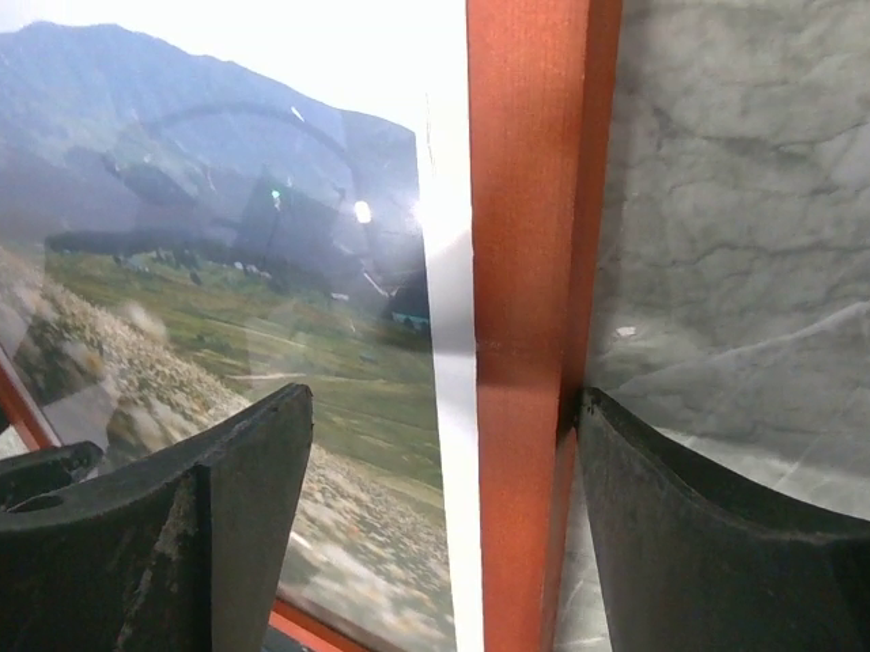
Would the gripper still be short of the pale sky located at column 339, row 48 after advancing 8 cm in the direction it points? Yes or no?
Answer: no
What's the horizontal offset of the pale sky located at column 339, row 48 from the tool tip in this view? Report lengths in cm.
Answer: left 2.2 cm
